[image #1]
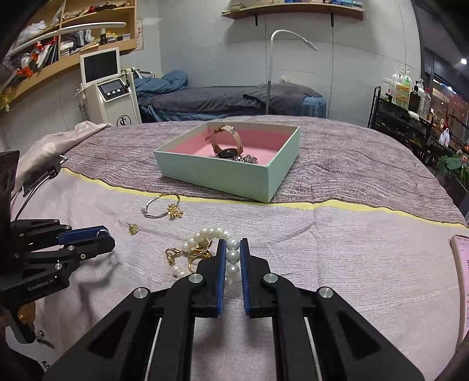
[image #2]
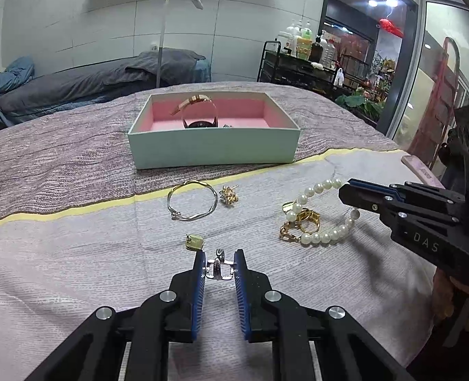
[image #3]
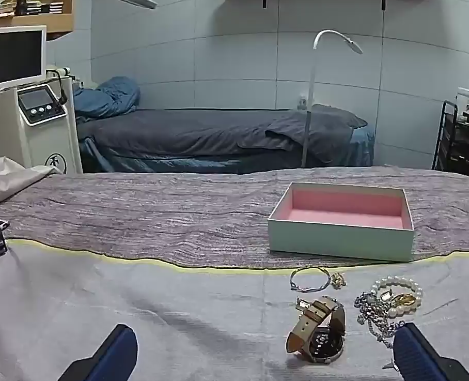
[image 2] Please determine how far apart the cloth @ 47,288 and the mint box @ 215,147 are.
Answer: The distance is about 21.5 centimetres.
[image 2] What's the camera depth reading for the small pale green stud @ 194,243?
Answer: Somewhere near 16.2 centimetres.
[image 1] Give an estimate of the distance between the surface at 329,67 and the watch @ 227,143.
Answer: Just about 129.5 centimetres.
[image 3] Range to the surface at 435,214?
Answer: 46.5 centimetres.
